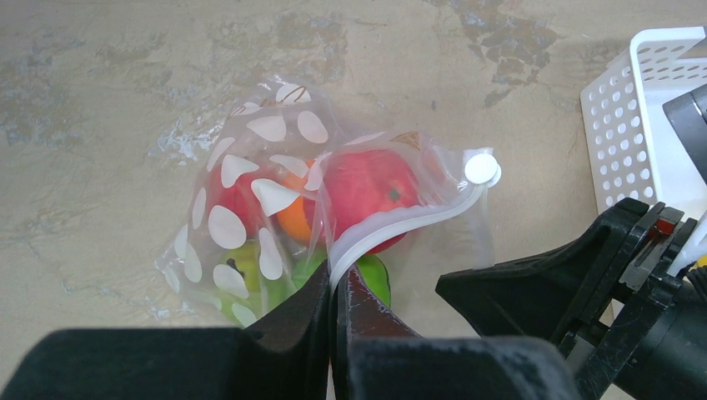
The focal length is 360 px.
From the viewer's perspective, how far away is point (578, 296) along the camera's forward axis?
162 millimetres

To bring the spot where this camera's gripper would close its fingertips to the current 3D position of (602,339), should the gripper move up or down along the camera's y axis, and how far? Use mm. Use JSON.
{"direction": "down", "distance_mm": 32}

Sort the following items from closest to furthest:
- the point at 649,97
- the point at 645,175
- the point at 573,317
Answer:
the point at 573,317, the point at 645,175, the point at 649,97

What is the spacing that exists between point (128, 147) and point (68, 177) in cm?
6.4

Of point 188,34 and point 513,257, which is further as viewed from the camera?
point 188,34

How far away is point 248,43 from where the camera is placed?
0.370 metres

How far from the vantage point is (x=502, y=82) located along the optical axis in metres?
0.372

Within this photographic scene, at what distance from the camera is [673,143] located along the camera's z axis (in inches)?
14.27

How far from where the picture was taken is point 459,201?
0.538 feet

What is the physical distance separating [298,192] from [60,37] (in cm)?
35.4

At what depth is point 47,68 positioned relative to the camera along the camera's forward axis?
0.361m

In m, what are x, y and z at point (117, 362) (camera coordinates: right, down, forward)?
(-0.021, 0.014, 0.031)

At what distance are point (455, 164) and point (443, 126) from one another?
197 mm

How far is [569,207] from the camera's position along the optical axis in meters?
0.354

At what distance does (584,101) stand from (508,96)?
0.246 feet

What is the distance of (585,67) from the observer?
1.235 ft

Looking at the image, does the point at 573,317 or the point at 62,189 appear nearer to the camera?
the point at 573,317

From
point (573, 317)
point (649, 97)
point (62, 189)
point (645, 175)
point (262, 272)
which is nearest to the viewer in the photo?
point (573, 317)

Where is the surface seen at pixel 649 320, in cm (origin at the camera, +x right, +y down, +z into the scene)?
(10.9, 4.4, 13.3)

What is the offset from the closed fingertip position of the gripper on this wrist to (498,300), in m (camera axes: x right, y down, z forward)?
(0.089, 0.032, 0.059)

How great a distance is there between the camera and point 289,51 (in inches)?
14.58

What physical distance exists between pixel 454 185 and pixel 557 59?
0.298m

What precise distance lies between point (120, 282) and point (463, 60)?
40.4 centimetres

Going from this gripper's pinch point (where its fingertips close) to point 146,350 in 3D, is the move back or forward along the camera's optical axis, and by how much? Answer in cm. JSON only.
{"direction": "back", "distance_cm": 11.7}

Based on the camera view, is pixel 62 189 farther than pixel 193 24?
No

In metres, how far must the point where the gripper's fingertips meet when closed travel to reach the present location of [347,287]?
0.042

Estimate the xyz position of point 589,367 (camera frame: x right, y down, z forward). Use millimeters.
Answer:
(97, 70, 150)
